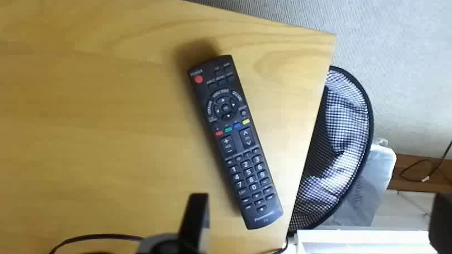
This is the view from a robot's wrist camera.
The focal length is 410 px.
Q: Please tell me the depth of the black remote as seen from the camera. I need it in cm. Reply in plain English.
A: It's 42.0 centimetres away.
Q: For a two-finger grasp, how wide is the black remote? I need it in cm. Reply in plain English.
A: Around 4.6 centimetres, I'd say.
